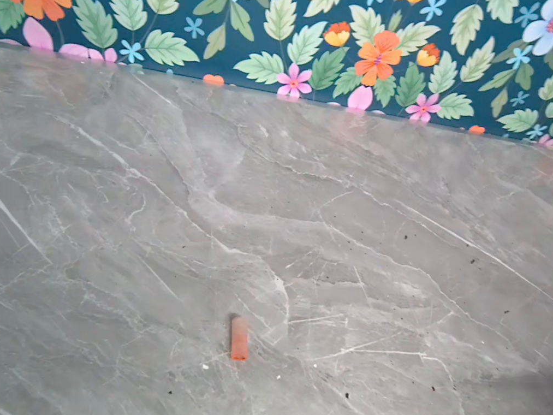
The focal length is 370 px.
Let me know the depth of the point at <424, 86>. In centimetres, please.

roughly 63 centimetres

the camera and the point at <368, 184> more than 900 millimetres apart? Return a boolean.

false

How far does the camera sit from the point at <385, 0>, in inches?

roughly 21 inches

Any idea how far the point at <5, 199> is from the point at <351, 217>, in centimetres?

roughly 39 centimetres

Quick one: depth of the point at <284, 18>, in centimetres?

roughly 54 centimetres

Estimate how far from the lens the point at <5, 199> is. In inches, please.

roughly 15 inches

